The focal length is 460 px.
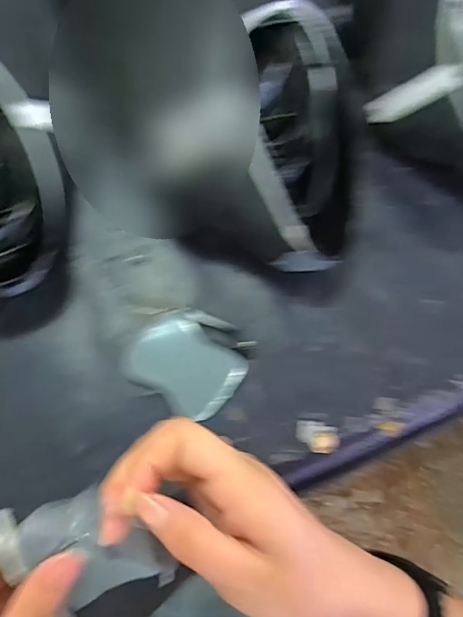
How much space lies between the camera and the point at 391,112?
1.338 feet

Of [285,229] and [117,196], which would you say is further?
[117,196]

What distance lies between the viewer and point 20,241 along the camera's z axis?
0.31 meters

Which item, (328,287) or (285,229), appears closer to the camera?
(285,229)

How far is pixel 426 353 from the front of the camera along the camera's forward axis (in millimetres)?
378

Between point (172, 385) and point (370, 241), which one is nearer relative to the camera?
point (172, 385)

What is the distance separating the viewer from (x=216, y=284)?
367 millimetres

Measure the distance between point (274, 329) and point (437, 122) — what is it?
7.93 inches

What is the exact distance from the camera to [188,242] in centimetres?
37.7

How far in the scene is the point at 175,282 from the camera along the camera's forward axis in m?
0.37

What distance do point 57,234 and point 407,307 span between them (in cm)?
27.6

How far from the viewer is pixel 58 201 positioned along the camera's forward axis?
1.065ft

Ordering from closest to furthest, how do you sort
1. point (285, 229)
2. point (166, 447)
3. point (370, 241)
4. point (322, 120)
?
point (166, 447) → point (285, 229) → point (322, 120) → point (370, 241)

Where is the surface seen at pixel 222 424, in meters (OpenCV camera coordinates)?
(-0.007, 0.087, 0.329)

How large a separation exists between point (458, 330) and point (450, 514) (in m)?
0.89

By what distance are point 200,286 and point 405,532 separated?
942 millimetres

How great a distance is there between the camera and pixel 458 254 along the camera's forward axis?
411mm

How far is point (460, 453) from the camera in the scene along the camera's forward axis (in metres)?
1.11

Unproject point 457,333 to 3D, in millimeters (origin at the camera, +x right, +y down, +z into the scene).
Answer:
(184, 24, 389)

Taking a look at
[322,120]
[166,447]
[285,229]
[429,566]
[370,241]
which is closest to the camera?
[166,447]

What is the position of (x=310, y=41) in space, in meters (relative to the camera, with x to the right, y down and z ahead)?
(0.054, -0.184, 0.369)

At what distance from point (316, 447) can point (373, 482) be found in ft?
2.81

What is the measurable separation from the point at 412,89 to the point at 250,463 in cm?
33.7
